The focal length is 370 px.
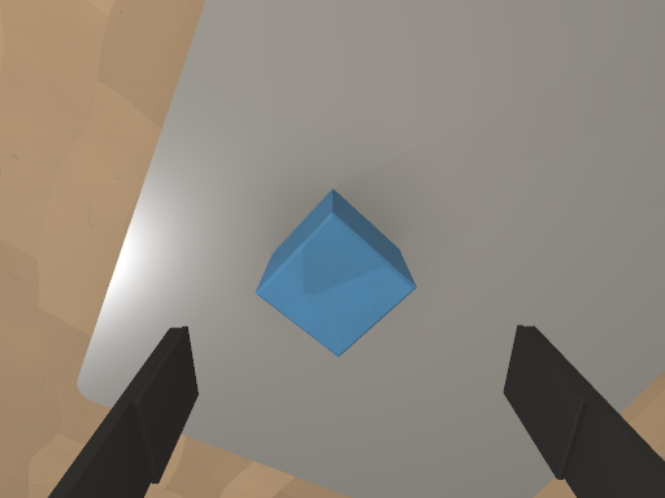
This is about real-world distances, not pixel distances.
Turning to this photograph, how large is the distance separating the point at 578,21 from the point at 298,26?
0.344ft

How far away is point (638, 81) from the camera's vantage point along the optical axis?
0.144m

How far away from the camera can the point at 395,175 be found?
0.158m

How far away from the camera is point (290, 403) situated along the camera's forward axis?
203 millimetres

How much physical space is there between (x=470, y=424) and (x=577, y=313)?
0.275ft

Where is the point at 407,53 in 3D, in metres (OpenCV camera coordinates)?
(0.029, -0.075, 0.142)

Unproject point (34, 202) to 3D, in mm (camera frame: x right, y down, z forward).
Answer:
(-135, -21, 167)

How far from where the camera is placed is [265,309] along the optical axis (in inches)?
7.17

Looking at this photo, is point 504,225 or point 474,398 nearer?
point 504,225

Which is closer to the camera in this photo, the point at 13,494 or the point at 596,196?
the point at 596,196

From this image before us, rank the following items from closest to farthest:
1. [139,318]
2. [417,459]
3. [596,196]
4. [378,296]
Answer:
1. [378,296]
2. [596,196]
3. [139,318]
4. [417,459]

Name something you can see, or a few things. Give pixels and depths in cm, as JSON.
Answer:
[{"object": "block", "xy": [335, 275], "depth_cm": 13.0}]

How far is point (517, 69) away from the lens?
14.3 centimetres

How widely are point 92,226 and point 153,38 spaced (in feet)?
0.286

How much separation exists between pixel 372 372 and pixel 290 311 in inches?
3.24

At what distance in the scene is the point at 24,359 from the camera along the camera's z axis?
7.78 inches

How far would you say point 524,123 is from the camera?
5.92 inches

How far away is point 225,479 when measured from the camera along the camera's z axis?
0.228 meters
